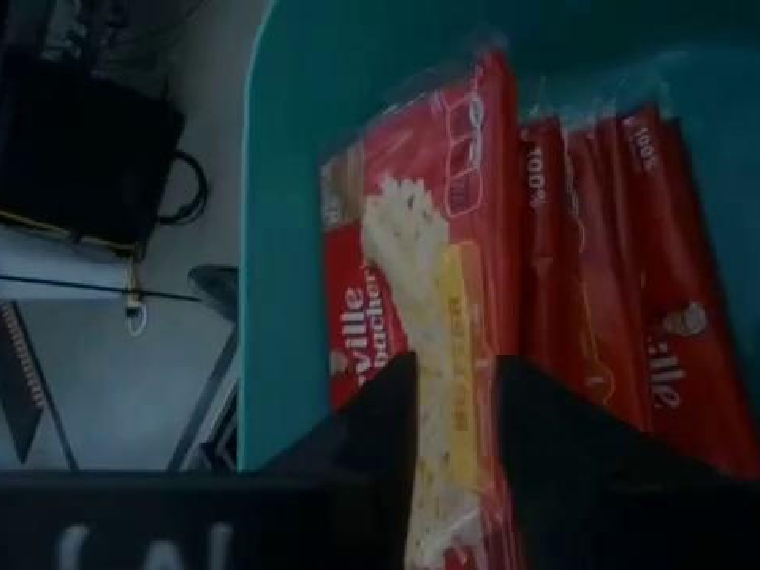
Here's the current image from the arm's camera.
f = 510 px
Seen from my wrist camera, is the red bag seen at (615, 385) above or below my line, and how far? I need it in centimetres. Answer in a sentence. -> That's 1.9cm down, gripper frame.
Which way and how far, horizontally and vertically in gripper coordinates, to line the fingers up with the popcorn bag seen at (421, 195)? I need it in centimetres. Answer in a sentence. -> Go 0.9cm left and 3.1cm up.
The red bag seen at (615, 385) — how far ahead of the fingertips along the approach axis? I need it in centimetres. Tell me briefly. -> 3.0cm ahead.
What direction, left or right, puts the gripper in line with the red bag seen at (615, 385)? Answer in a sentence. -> I'm going with right.
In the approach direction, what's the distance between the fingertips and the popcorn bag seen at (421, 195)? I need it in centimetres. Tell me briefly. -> About 5.1cm along the axis.
